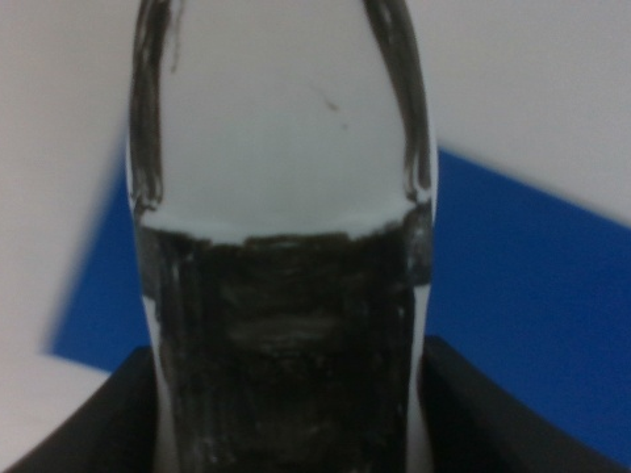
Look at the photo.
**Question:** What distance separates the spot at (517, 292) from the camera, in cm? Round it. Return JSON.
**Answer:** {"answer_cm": 18}

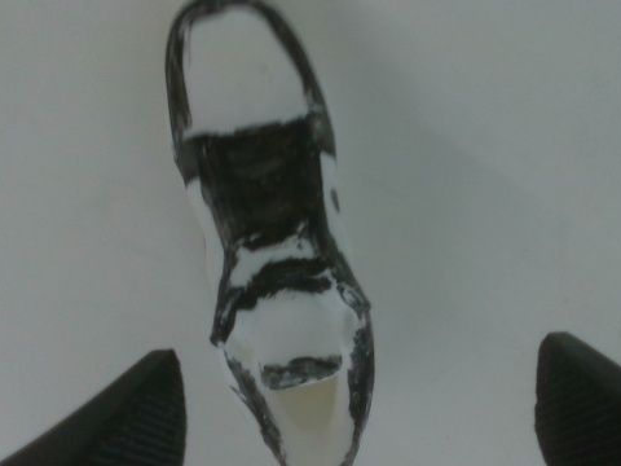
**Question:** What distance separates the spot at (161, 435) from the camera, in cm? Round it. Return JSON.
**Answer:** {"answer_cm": 10}

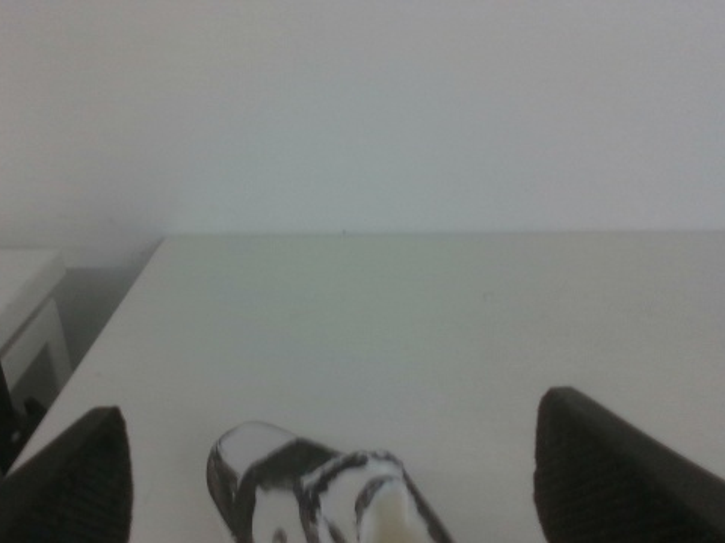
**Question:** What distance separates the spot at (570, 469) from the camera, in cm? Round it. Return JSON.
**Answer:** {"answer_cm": 11}

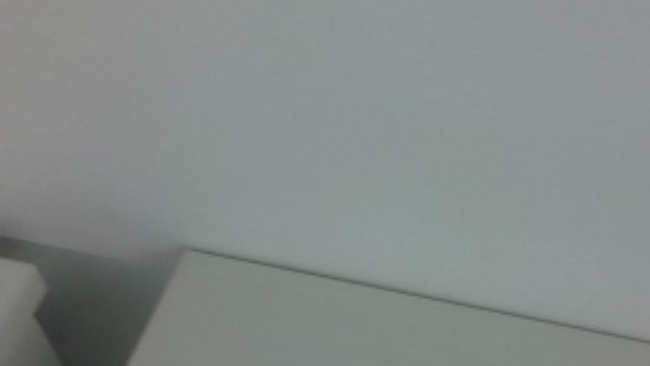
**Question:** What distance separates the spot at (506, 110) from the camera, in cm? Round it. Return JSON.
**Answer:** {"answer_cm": 49}

